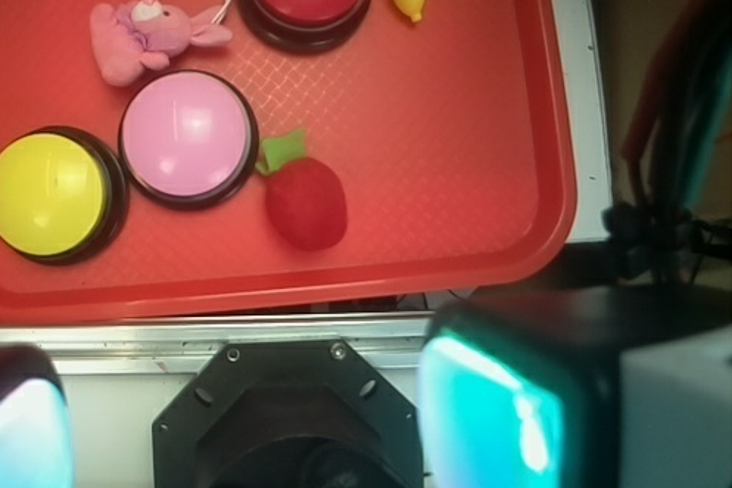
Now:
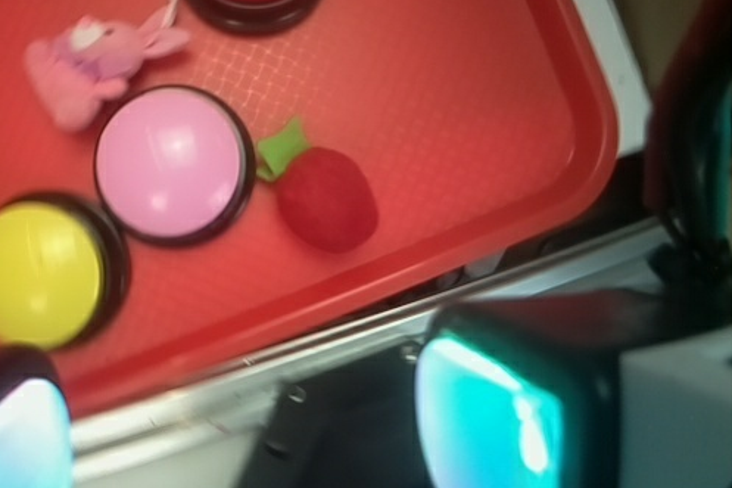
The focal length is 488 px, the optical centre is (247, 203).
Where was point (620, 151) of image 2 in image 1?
[571, 236]
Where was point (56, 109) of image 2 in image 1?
[105, 64]
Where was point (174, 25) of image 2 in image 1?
[222, 23]
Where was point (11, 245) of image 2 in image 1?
[33, 165]
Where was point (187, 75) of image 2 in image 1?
[221, 68]
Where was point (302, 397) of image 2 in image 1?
[237, 359]
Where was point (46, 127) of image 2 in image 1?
[91, 76]
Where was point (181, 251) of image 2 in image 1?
[173, 213]
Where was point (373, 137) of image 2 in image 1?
[361, 164]
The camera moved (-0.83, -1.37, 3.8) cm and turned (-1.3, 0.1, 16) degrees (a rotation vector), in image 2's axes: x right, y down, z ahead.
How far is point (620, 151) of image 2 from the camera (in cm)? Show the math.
Same point in image 1: (571, 236)
Lens distortion: too large to triangulate
Depth: about 27.1 cm
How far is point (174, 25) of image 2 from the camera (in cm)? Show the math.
Same point in image 1: (222, 23)
Lens distortion: small
Without the rotation = (222, 23) rotated by (1.3, -0.1, -16) degrees = (170, 25)
Shift in x = 170 - 174 = -4 px, too small to triangulate
Depth: about 26.7 cm
